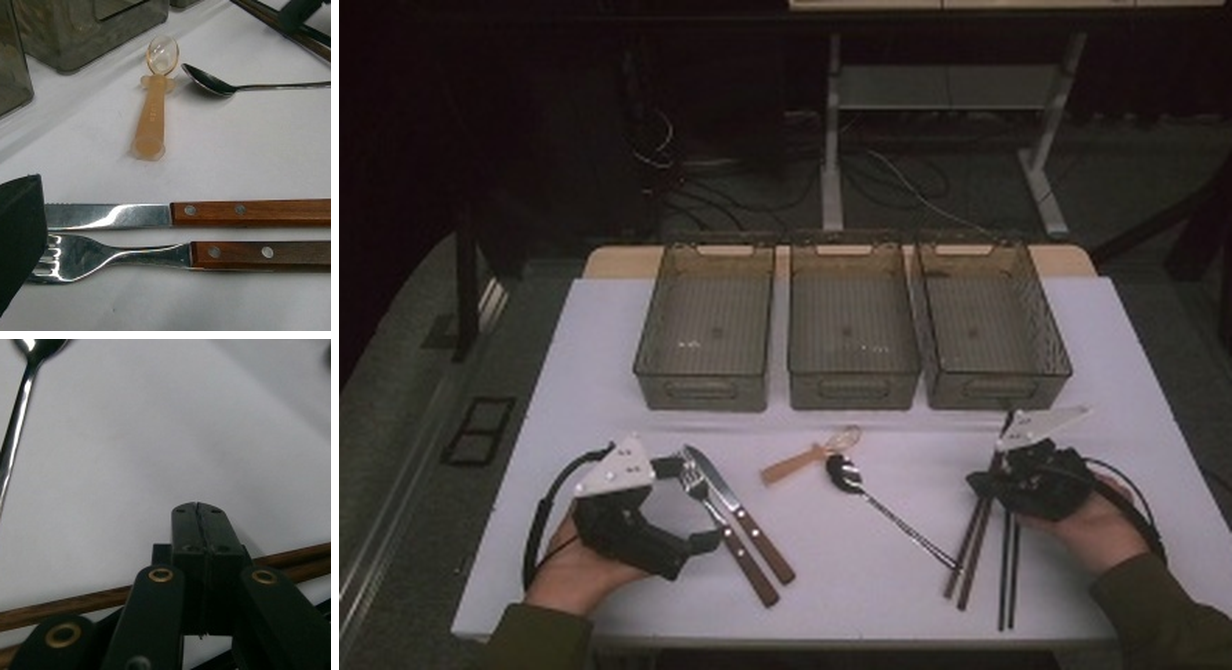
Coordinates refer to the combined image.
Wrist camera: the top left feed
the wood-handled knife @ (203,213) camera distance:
6.2 inches
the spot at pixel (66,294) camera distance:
5.2 inches
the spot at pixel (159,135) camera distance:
7.4 inches
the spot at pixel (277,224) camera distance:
6.4 inches
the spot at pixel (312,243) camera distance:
6.0 inches
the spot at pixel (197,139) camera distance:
8.2 inches
